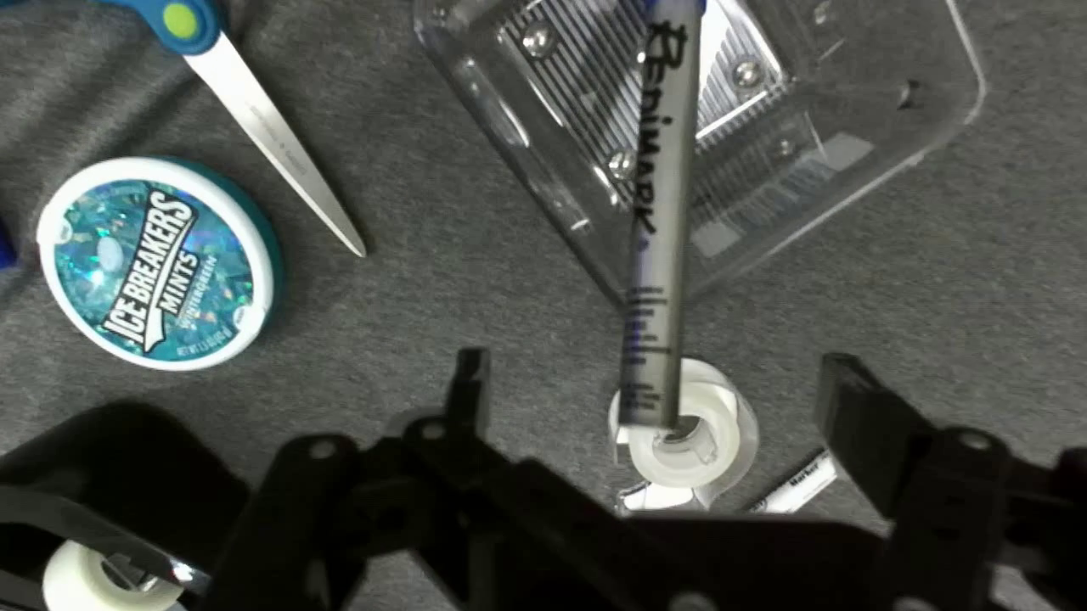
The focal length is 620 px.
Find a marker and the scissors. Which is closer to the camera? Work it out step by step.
Marker: pixel (650, 226), depth: about 14.9 cm
Scissors: pixel (198, 36), depth: about 19.4 cm
Depths: 14.9 < 19.4
Closer: marker
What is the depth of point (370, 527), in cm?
11.0
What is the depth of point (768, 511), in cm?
27.7
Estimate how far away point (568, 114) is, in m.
0.216
